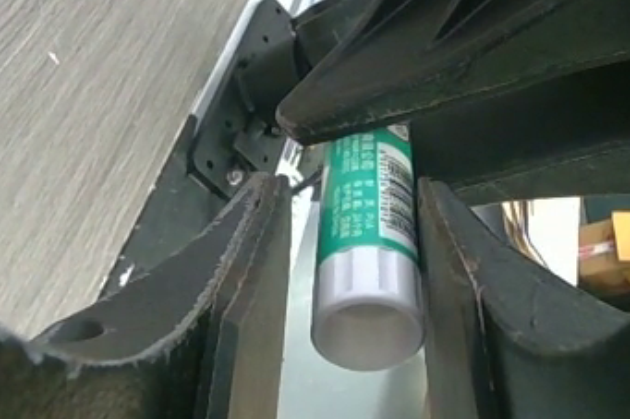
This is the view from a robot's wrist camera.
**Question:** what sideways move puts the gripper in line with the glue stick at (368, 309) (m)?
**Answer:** 0.003 m to the right

